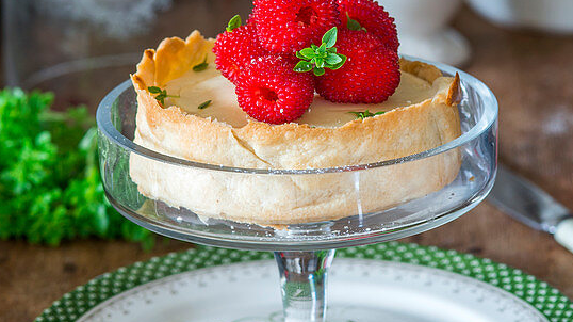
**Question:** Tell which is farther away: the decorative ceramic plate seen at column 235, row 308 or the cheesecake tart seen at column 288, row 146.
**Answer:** the decorative ceramic plate

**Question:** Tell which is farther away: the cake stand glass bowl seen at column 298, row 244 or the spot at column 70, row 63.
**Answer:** the spot at column 70, row 63

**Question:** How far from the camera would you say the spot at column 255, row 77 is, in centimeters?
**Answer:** 59.9 centimeters

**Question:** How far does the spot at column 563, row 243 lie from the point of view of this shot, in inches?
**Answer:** 28.5 inches

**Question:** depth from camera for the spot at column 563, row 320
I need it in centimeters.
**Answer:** 66.7 centimeters

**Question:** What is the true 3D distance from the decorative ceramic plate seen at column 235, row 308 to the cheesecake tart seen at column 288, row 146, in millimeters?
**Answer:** 122 millimeters

